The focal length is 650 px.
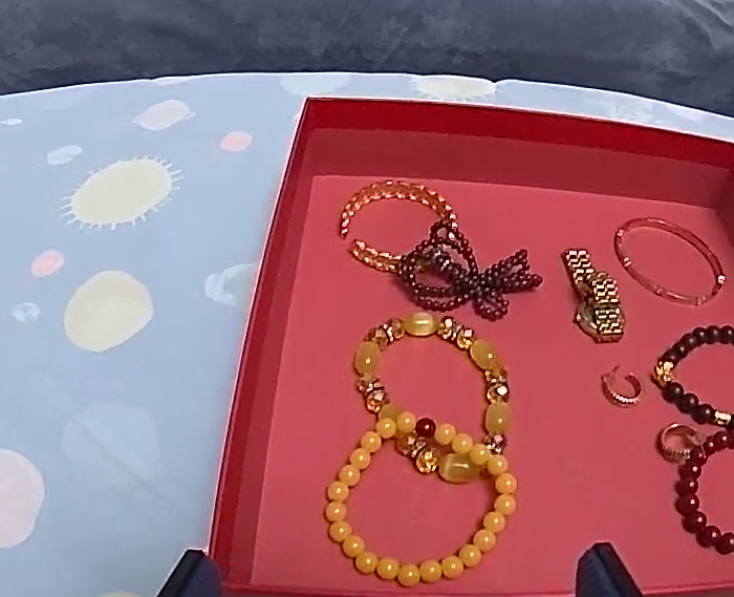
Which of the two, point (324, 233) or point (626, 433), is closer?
point (626, 433)

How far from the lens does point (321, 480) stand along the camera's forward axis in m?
0.226

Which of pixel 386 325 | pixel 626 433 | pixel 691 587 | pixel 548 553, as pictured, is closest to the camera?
pixel 691 587

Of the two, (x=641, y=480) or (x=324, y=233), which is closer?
(x=641, y=480)

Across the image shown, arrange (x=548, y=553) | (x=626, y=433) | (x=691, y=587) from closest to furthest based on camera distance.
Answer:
(x=691, y=587) → (x=548, y=553) → (x=626, y=433)

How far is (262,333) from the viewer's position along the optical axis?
9.06 inches

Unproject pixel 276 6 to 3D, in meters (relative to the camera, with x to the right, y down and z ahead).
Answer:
(-0.117, -0.375, 0.763)

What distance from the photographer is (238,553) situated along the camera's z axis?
0.602 feet

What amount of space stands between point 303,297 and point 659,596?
192 millimetres

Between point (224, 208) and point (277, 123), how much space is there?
0.281 ft

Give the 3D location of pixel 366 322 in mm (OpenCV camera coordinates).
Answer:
(0, 10, 277)

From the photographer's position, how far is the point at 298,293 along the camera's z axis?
28.8cm

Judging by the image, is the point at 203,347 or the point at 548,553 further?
the point at 203,347

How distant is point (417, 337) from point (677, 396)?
11.4 centimetres

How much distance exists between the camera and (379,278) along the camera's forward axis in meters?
0.294

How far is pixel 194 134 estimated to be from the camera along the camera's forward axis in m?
0.385

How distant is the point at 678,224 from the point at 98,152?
0.348 meters

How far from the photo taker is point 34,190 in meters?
0.354

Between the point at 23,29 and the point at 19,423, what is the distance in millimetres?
764

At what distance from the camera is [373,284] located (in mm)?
292

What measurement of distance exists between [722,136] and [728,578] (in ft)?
1.075

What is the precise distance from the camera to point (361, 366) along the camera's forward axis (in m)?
0.255

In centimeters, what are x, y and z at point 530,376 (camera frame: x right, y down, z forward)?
(6.7, 3.1, 25.9)
